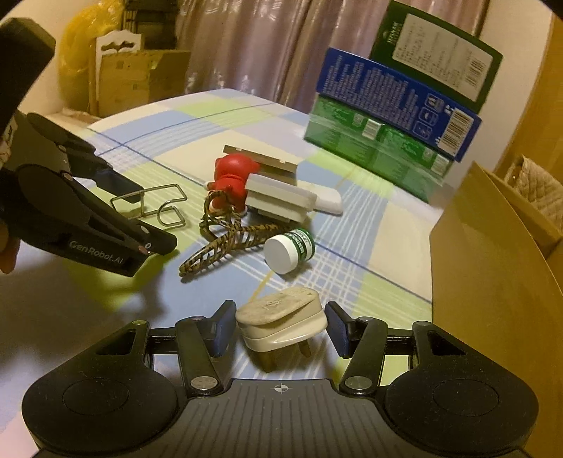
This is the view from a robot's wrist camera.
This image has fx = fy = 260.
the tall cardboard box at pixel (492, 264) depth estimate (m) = 0.151
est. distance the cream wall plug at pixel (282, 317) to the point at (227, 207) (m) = 0.153
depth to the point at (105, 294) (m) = 0.157
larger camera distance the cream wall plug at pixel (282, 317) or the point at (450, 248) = point at (450, 248)
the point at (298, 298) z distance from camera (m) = 0.130
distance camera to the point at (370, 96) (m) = 0.365
